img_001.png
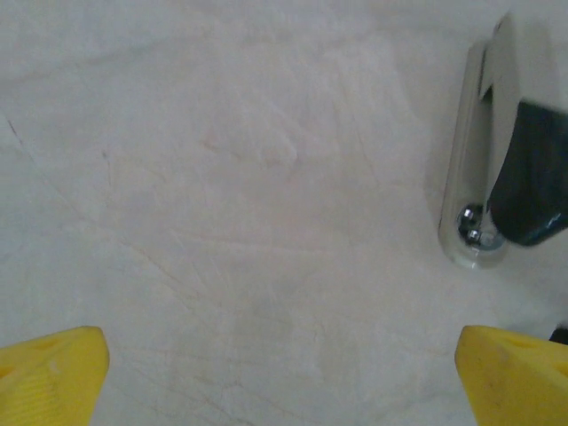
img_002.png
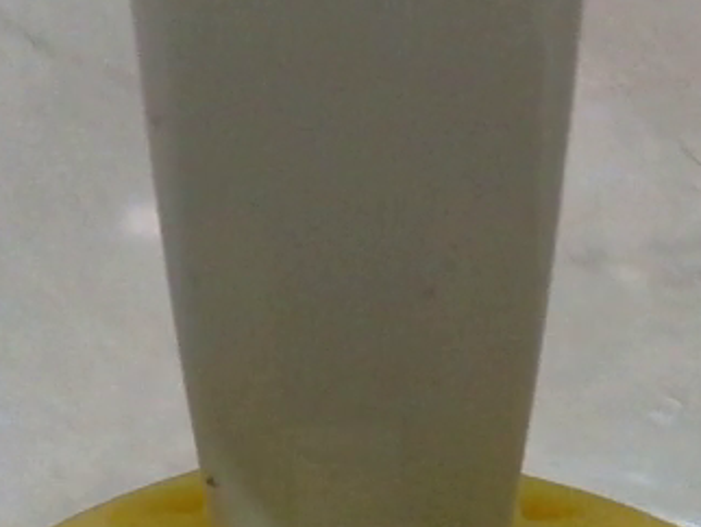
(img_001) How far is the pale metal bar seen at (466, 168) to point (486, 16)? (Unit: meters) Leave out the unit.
0.127
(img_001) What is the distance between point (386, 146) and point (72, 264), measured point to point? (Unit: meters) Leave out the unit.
0.188
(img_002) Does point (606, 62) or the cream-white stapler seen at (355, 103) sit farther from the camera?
point (606, 62)
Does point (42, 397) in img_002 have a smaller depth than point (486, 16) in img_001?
yes
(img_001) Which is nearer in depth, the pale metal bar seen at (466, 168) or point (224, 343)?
point (224, 343)
